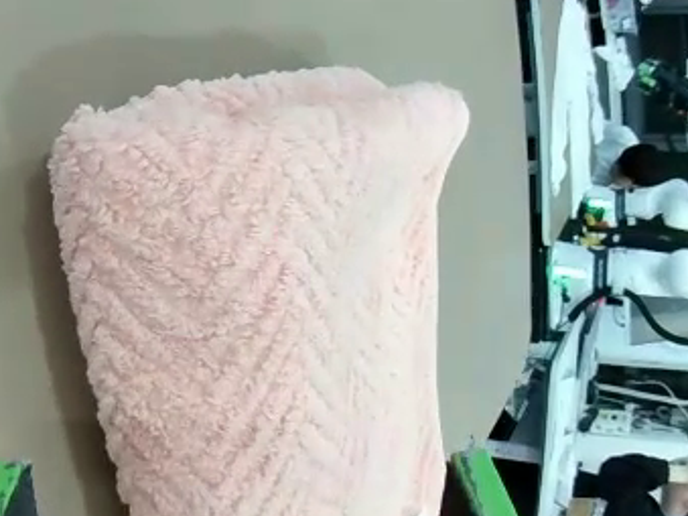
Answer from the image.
> What distance separates the towel at <256, 382> from the camera?
A. 185 mm B. 88 mm
A. 185 mm
> Distance, the spot at <589, 59> to the towel at <256, 382>?
A. 1406 mm B. 2443 mm
B. 2443 mm
> dist the spot at <384, 96> to the spot at <260, 169>?
A. 95 mm B. 142 mm
A. 95 mm
> From where this photo was taken, how far away is the spot at <423, 263>?
A. 653 mm B. 312 mm C. 2859 mm D. 1367 mm
B. 312 mm
> Relative to the camera, is the spot at <384, 96> farther off than the spot at <624, 161>?
A. Yes B. No
B. No
> Compared with the spot at <260, 169>, is the spot at <522, 342> closer to the camera?
A. Yes B. No
B. No
